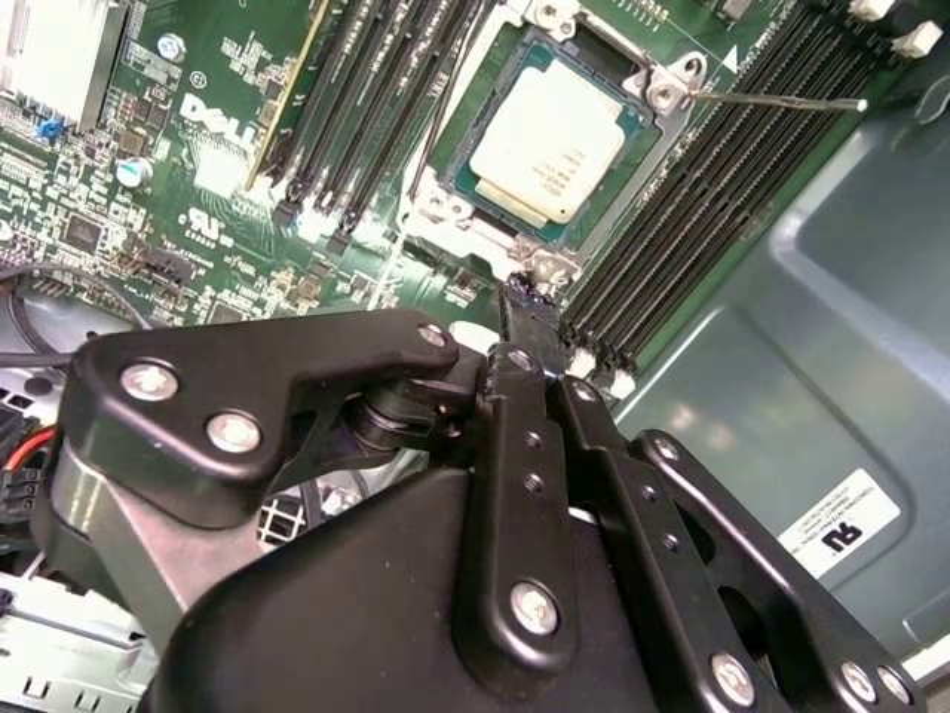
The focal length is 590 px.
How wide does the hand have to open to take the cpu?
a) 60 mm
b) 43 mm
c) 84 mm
b
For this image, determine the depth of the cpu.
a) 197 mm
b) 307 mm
a
